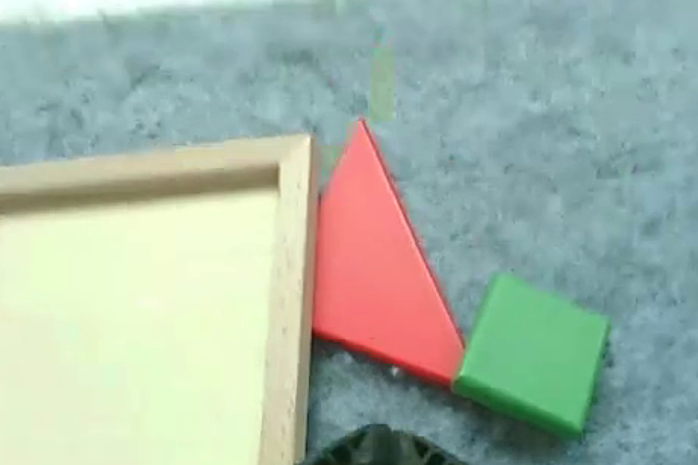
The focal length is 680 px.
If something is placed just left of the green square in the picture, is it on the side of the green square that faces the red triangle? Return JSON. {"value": "yes"}
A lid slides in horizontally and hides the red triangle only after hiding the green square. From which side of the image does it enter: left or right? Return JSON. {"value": "right"}
